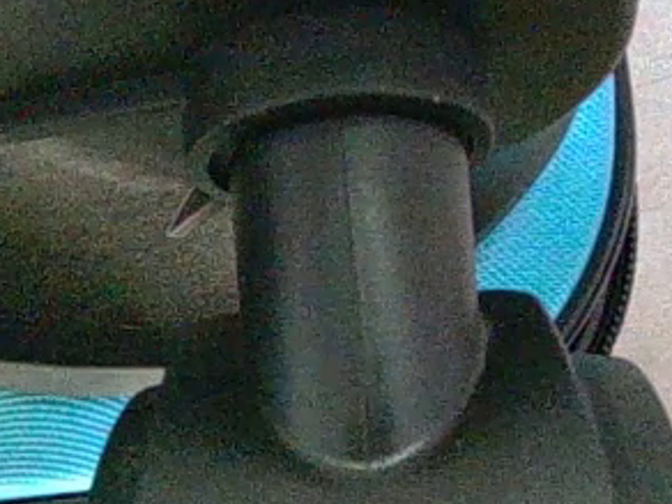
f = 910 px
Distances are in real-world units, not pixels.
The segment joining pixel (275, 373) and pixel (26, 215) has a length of 39 millimeters.
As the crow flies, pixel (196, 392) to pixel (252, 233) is 13 millimeters.
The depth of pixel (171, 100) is 71 millimeters.
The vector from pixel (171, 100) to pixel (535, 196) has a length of 55 millimeters.
